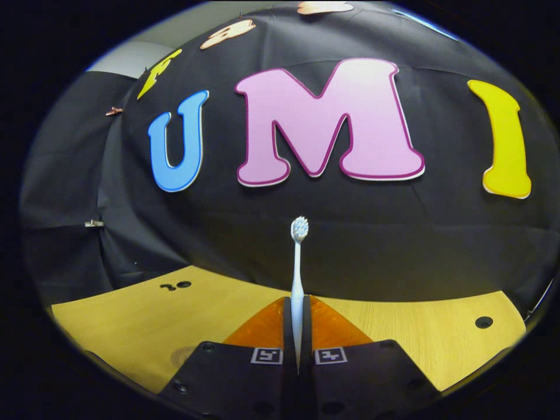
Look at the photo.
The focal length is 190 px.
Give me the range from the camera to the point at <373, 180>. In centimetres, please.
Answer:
I'd say 28.0 cm.
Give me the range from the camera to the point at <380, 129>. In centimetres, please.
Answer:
I'd say 24.9 cm.
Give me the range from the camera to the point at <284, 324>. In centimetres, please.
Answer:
I'd say 9.4 cm.
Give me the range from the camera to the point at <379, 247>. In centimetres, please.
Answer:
I'd say 30.6 cm.
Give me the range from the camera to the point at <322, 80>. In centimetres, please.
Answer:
I'd say 26.0 cm.
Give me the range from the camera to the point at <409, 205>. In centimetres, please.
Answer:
I'd say 26.3 cm.
